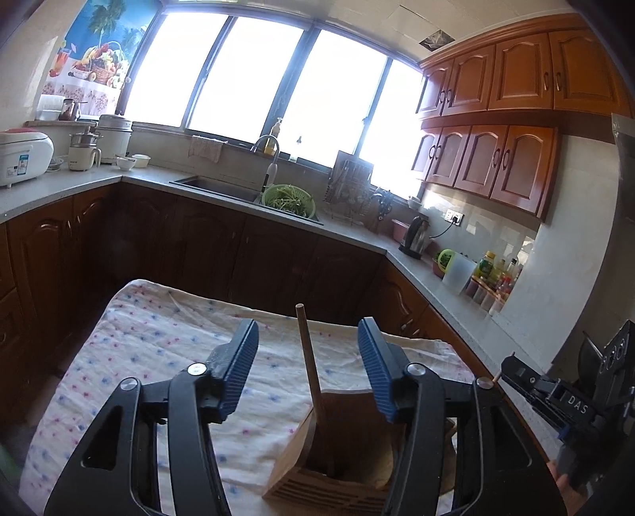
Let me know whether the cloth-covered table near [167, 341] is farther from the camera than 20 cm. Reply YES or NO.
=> YES
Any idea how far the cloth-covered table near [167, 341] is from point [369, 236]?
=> ~122.3 cm
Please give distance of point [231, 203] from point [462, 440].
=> I'd say 111.0 cm.
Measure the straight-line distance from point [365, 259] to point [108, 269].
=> Roughly 141.6 cm in a straight line.
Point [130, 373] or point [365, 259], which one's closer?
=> Point [130, 373] is the nearer one.
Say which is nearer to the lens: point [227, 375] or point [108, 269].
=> Point [227, 375] is in front.
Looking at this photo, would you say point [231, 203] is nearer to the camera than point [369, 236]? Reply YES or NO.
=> YES
